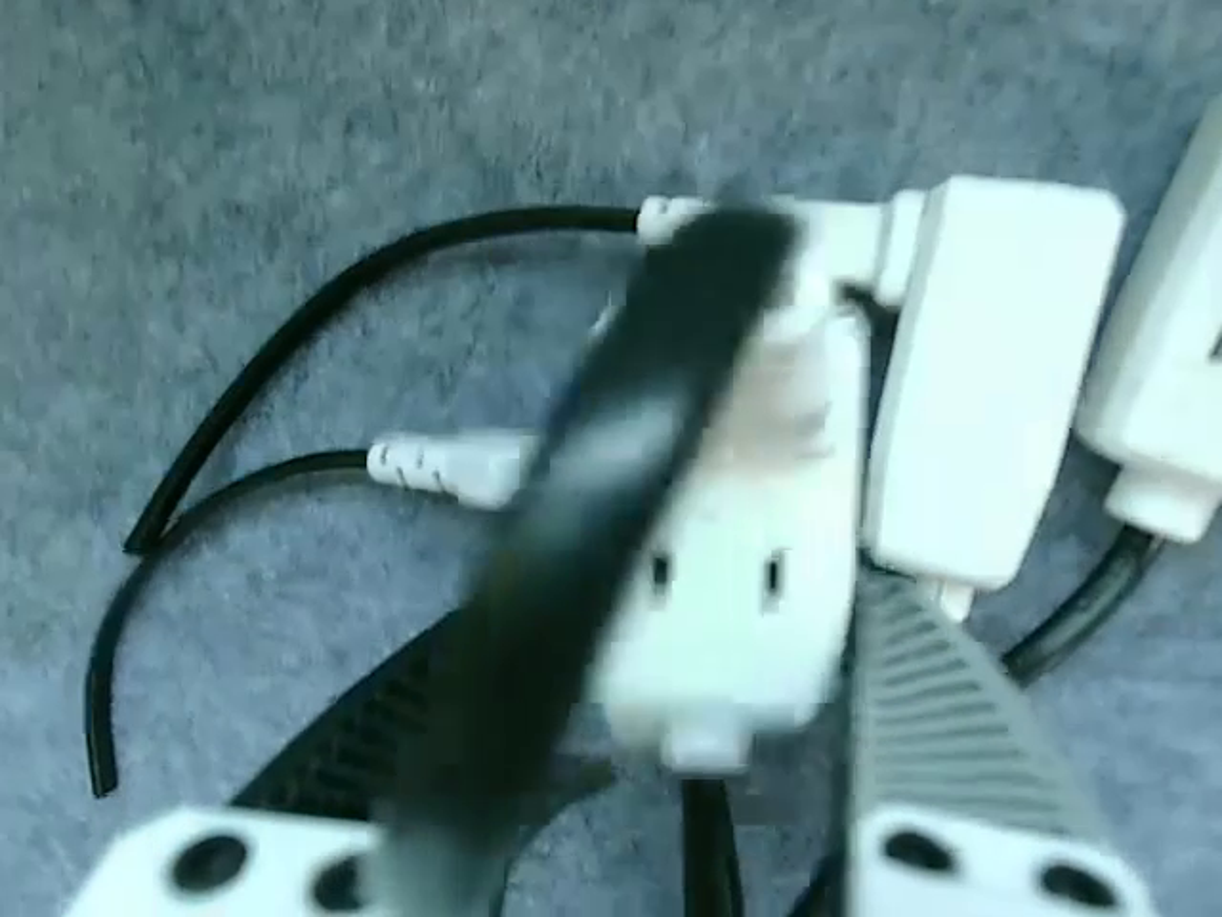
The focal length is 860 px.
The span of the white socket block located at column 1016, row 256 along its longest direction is 48 mm.
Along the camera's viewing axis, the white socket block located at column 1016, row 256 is 98 mm out.
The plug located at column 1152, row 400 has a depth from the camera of 99 mm.
